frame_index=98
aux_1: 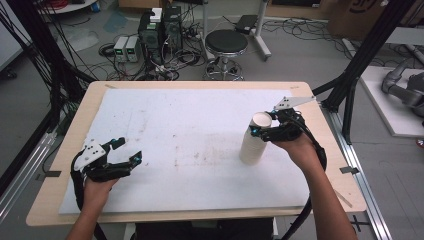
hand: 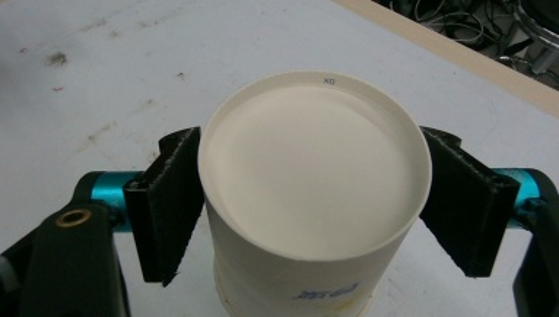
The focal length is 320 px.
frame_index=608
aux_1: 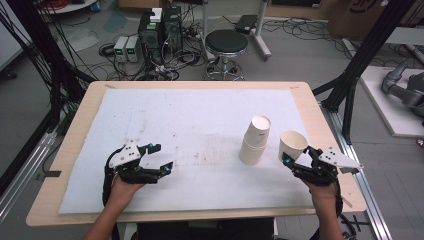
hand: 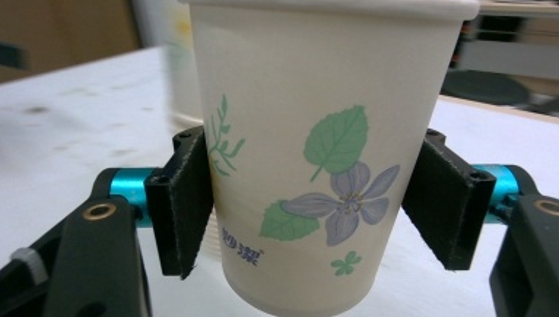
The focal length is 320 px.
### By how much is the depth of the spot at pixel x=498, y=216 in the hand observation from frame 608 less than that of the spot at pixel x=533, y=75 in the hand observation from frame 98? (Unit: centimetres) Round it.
101

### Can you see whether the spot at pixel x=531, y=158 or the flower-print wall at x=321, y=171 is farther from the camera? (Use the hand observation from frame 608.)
spot at pixel x=531, y=158

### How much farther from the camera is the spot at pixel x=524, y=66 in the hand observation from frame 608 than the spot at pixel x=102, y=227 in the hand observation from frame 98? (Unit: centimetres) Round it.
149

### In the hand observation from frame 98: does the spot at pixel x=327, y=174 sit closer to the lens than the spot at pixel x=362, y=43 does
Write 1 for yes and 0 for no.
1

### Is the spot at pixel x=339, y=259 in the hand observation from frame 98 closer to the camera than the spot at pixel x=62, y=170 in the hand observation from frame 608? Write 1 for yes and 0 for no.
1

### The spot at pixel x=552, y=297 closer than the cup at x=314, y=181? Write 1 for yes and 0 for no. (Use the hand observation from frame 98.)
1

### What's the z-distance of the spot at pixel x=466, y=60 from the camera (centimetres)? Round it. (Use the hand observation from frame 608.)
164

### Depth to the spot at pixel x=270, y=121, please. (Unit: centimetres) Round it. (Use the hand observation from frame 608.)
7

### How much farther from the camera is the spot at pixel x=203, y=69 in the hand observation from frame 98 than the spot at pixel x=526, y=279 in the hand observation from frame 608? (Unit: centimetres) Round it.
31

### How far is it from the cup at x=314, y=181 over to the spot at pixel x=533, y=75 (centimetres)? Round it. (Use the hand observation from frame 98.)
136

